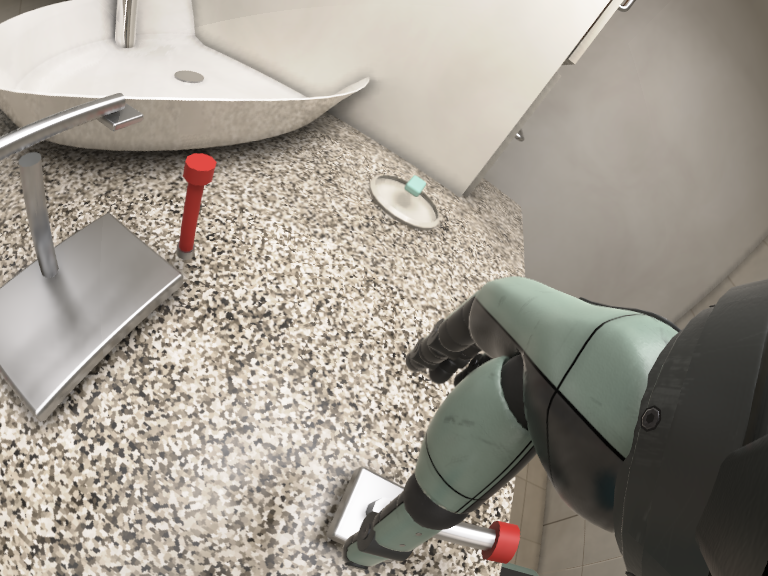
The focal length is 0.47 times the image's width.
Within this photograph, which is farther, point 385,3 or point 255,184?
point 385,3

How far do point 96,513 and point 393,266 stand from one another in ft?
1.540

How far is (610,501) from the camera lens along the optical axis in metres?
0.046

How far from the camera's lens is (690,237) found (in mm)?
1117

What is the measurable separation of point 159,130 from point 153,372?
30.2 centimetres

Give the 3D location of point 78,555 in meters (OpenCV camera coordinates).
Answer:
(-0.218, 0.190, 0.139)

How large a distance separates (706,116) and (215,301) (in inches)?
62.78

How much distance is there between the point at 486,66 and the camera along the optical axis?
64.5 centimetres

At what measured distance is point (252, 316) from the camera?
35.8cm

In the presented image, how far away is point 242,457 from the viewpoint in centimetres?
26.2

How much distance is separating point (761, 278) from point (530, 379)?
1.749 metres

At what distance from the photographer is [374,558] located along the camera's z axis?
0.364 feet

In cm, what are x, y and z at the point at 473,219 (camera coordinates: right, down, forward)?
(20.3, -15.5, 79.2)

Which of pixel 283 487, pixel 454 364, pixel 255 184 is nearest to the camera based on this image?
pixel 454 364

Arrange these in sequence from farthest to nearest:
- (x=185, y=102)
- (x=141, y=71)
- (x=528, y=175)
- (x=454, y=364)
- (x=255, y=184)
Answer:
(x=528, y=175)
(x=141, y=71)
(x=255, y=184)
(x=185, y=102)
(x=454, y=364)

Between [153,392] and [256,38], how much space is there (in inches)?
34.93

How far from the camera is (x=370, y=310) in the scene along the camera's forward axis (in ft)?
1.471

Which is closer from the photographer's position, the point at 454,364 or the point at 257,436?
the point at 454,364

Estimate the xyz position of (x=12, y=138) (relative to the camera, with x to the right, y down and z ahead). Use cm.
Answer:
(-24.5, -9.8, 13.2)

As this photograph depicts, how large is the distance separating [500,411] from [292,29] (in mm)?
943

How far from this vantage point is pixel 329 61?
73.5 centimetres

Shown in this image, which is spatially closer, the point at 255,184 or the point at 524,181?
the point at 255,184

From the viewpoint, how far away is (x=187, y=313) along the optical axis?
1.049ft
